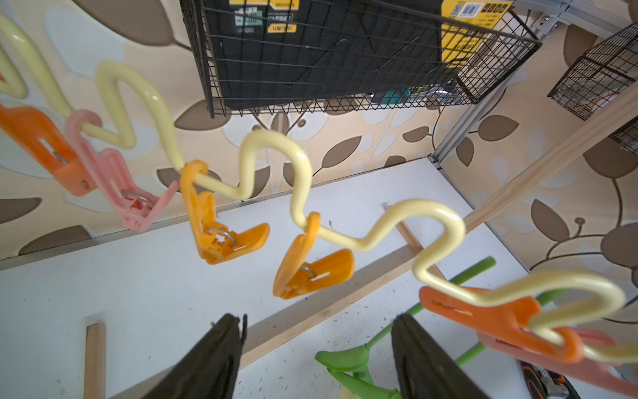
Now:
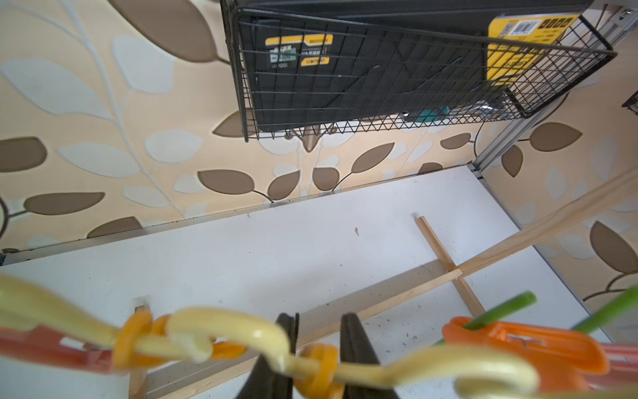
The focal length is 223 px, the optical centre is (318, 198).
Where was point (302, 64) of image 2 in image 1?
[269, 30]
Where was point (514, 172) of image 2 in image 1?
[467, 162]
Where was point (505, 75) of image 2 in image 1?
[456, 58]
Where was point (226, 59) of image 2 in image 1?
[185, 43]
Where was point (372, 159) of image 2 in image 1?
[341, 153]
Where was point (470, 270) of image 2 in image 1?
[437, 250]
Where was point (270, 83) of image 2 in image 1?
[236, 51]
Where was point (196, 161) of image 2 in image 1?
[154, 158]
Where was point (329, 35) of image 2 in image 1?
[295, 0]
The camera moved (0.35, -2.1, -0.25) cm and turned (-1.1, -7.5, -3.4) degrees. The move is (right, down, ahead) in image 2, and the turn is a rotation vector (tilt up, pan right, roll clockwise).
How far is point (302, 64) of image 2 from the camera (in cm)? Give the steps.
Match in image 1: (269, 30)
Lens distortion: small, but non-square pixels can throw off triangulation
Depth ≈ 13.7 cm
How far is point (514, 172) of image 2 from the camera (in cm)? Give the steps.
Match in image 1: (467, 162)
Lens distortion: small
With the camera's turn undone = (467, 162) rotated by (1.1, 7.5, 3.4) degrees = (516, 164)
Shift in y = 164 - 172 = -8 px, too small to triangulate
Depth ≈ 66.1 cm
